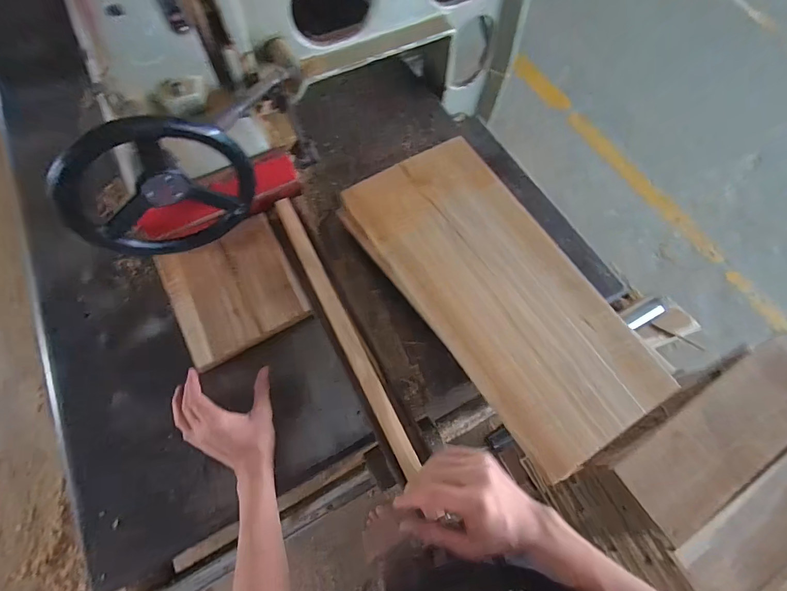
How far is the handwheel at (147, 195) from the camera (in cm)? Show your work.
Edges: (46, 182), (255, 182)
Actual size ≈ 26.9 cm
Apparent size = 255 - 46 = 209 px
Focal length ≈ 380 px
Distance = focal length · actual size / apparent size = 380 · 26.9 / 209 = 48.9 cm
